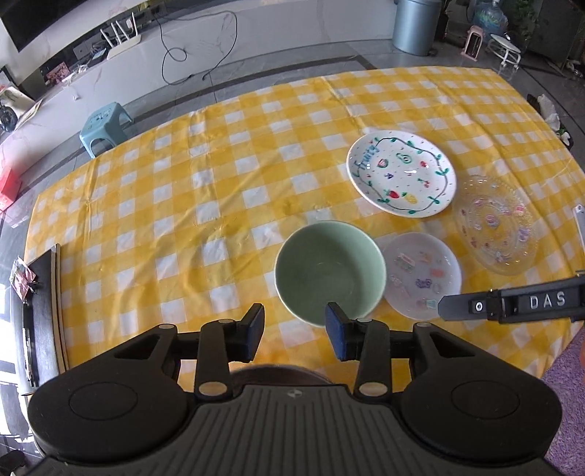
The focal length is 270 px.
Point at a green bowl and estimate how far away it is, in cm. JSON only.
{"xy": [329, 272], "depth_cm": 27.8}
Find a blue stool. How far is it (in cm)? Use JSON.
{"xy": [104, 126], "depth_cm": 88.2}
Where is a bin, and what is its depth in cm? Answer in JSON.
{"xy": [417, 26], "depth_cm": 104.6}
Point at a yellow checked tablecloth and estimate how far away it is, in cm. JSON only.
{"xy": [219, 182], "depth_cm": 35.3}
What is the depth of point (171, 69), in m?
1.111
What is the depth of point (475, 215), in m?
0.308
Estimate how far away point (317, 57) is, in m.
1.204
